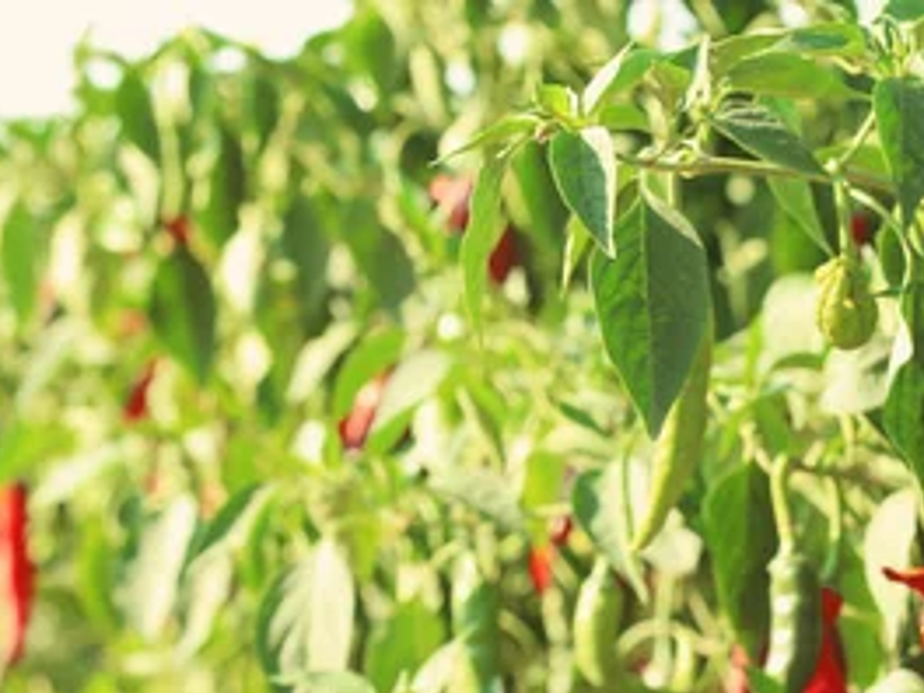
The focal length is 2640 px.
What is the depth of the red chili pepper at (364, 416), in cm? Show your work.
Edges: (386, 372), (352, 451)
Actual span ≈ 10.9 cm
Apparent span = √((386 - 352)² + (451 - 372)²) = 86 px
Distance from the camera = focal length · actual span / apparent span = 2640 · 10.9 / 86 = 334.6 cm
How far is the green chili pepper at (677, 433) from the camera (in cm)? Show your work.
Edges: (707, 339), (633, 551)
Actual span ≈ 20.2 cm
Apparent span = √((707 - 633)² + (551 - 339)²) = 225 px
Distance from the camera = focal length · actual span / apparent span = 2640 · 20.2 / 225 = 237.0 cm
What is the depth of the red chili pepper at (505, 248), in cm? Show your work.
Edges: (434, 177), (515, 271)
Actual span ≈ 15.4 cm
Apparent span = √((515 - 434)² + (271 - 177)²) = 124 px
Distance from the camera = focal length · actual span / apparent span = 2640 · 15.4 / 124 = 327.9 cm
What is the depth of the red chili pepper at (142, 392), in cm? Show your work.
Edges: (148, 361), (136, 422)
Actual span ≈ 8.8 cm
Apparent span = √((148 - 136)² + (422 - 361)²) = 62 px
Distance from the camera = focal length · actual span / apparent span = 2640 · 8.8 / 62 = 374.7 cm
